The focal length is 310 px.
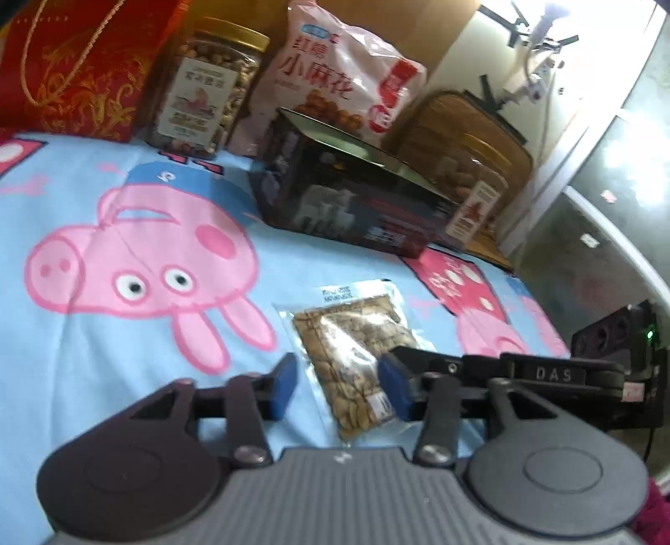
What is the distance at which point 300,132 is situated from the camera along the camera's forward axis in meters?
0.222

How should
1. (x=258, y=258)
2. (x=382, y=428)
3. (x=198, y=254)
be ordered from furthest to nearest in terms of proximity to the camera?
(x=258, y=258) → (x=198, y=254) → (x=382, y=428)

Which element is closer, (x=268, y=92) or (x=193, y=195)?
(x=193, y=195)

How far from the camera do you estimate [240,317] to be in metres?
0.171

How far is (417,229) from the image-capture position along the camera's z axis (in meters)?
0.330

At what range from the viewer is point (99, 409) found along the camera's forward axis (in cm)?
9.1

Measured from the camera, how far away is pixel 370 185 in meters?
0.265

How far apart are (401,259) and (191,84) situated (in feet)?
0.979

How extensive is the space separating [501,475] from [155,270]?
0.610ft

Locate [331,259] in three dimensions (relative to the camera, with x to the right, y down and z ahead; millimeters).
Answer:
(-10, -24, 267)

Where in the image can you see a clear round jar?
(205,92)

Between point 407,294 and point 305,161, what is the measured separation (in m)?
0.152

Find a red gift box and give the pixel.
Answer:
[70, 63]

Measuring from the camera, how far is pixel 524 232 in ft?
2.173

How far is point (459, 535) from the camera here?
3.6 centimetres

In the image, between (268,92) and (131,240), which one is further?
(268,92)

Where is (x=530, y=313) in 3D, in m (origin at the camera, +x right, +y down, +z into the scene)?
(0.326, 0.044, 0.471)

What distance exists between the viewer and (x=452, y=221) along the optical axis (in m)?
0.429

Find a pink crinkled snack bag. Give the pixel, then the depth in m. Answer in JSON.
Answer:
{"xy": [335, 75], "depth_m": 0.321}

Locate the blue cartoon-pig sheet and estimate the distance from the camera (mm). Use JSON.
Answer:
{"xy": [125, 327], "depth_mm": 124}

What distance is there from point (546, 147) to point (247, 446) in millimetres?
826
